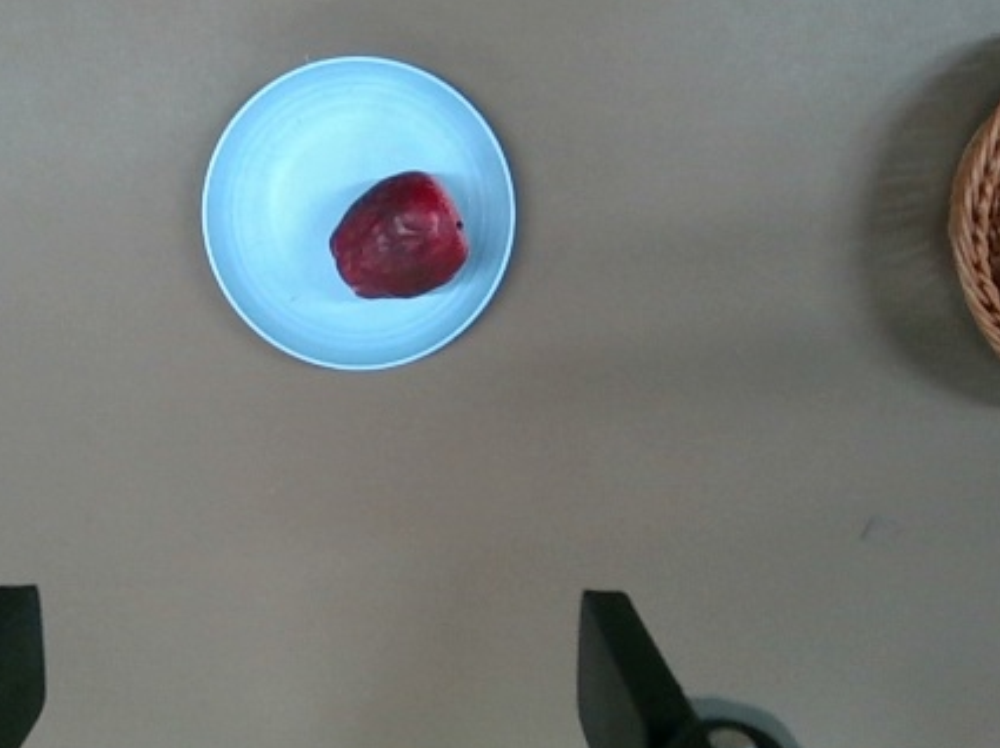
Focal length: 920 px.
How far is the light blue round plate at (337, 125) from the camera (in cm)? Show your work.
True size ≈ 19.9 cm
Edges: (358, 57), (358, 368)
Size in the image = 368 − 57 = 311 px
Depth = focal length × true size / size in the image = 920 × 19.9 / 311 = 58.9 cm
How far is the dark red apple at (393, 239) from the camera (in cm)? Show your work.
True size ≈ 7.9 cm
Edges: (338, 262), (458, 214)
Size in the image = √((458 − 338)² + (262 − 214)²) = 129 px
Depth = focal length × true size / size in the image = 920 × 7.9 / 129 = 56.3 cm
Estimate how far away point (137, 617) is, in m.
0.656
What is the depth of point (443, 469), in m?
0.631
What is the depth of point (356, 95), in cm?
58.2
